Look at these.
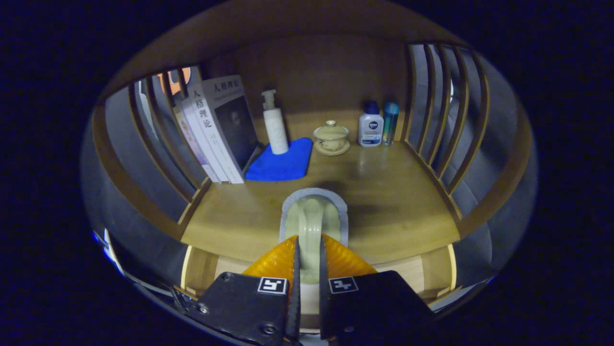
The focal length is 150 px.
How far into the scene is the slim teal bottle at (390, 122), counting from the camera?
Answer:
341 millimetres
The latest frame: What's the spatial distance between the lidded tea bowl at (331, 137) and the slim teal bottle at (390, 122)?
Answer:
172 millimetres
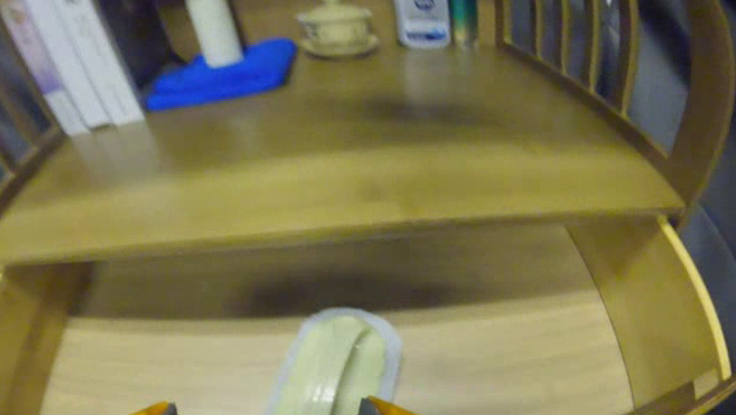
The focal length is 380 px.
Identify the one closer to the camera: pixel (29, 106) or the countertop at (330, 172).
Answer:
the countertop at (330, 172)
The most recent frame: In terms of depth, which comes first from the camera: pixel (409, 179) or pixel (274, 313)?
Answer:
pixel (409, 179)
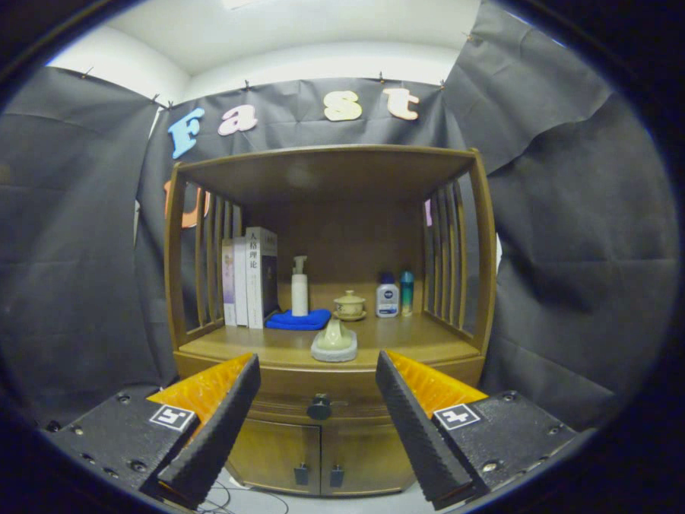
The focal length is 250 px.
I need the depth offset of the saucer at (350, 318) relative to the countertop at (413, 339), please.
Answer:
160 millimetres
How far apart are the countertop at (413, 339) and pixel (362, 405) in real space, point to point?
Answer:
187 millimetres
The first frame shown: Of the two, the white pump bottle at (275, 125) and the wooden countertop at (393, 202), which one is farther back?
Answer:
the white pump bottle
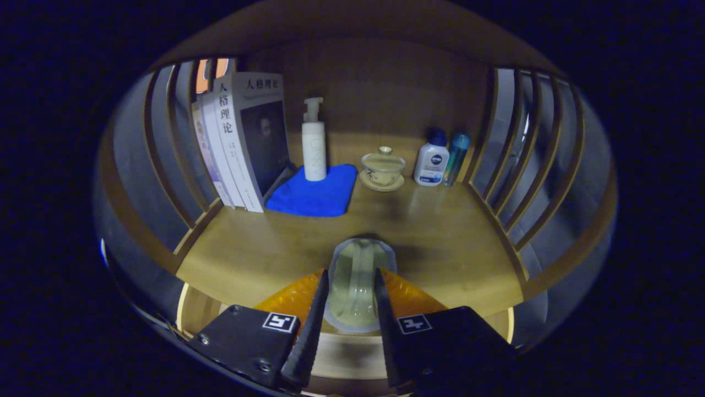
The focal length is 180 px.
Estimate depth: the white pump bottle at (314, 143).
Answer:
303 millimetres
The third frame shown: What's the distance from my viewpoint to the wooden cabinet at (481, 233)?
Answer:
372 millimetres
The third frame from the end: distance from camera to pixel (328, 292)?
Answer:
297 millimetres
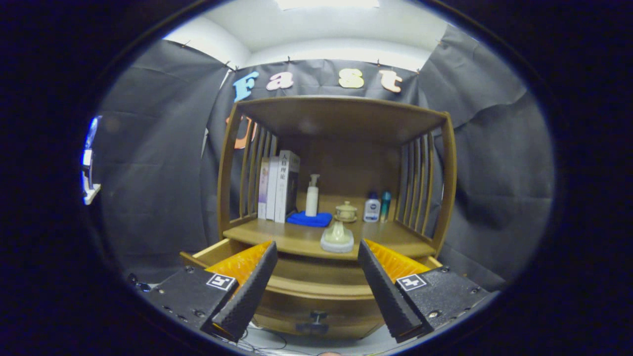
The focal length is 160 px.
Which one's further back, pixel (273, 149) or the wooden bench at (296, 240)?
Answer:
pixel (273, 149)
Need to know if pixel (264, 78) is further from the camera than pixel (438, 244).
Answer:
yes
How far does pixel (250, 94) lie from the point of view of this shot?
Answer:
1033 millimetres
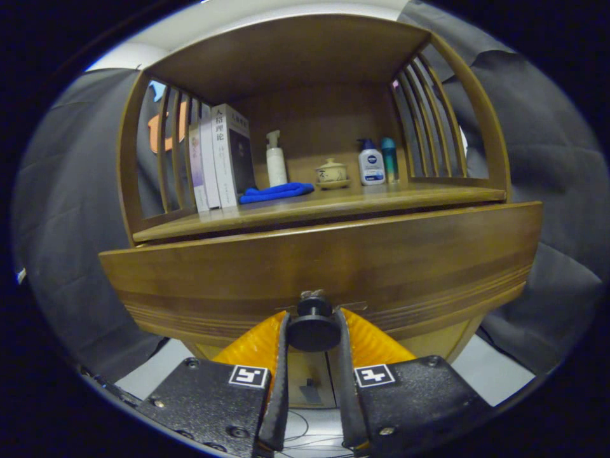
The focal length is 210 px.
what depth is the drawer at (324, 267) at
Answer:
159 millimetres
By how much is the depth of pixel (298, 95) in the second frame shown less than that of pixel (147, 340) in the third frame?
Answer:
558 millimetres
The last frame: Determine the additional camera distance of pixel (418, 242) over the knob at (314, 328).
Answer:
37 millimetres
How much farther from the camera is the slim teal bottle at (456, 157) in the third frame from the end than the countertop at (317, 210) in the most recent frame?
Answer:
129 millimetres
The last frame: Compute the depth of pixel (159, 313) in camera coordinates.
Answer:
189 millimetres
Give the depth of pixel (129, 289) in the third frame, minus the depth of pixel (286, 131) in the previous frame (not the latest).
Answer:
211 millimetres
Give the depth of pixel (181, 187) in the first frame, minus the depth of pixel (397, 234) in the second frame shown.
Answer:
47 millimetres
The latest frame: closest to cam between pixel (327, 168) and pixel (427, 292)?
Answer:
pixel (427, 292)
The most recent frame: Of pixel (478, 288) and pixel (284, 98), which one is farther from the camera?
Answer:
pixel (284, 98)
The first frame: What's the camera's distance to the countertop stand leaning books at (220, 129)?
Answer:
243 millimetres
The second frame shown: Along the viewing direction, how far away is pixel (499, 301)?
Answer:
286 millimetres
